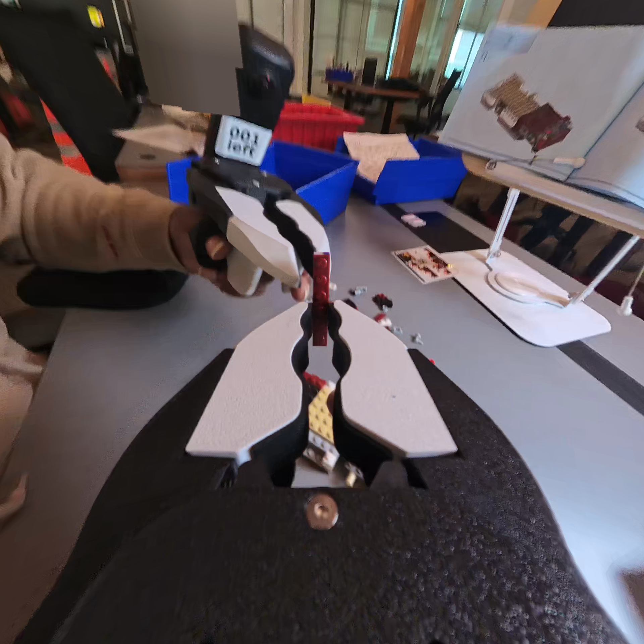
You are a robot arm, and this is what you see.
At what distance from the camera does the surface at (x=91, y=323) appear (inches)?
12.0 inches
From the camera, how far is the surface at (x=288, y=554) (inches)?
1.7 inches
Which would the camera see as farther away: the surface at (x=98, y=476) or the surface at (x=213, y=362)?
the surface at (x=98, y=476)
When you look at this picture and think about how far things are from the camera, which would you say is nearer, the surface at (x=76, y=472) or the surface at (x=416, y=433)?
the surface at (x=416, y=433)
